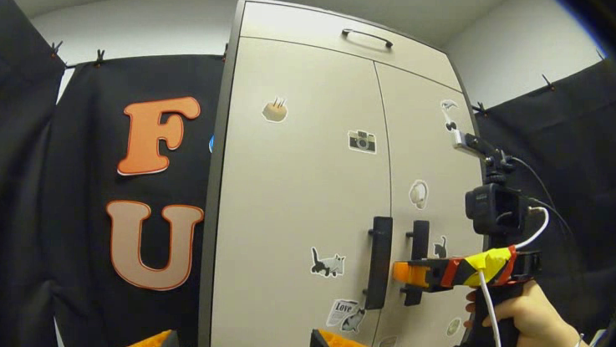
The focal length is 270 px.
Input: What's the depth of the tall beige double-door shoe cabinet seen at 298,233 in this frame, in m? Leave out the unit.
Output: 0.339
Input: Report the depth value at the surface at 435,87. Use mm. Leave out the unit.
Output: 518
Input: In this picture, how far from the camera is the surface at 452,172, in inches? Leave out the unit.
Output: 18.1
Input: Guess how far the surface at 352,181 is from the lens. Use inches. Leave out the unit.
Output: 15.1
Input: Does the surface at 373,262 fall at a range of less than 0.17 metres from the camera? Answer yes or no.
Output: no
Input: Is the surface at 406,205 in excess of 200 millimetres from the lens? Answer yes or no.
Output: yes
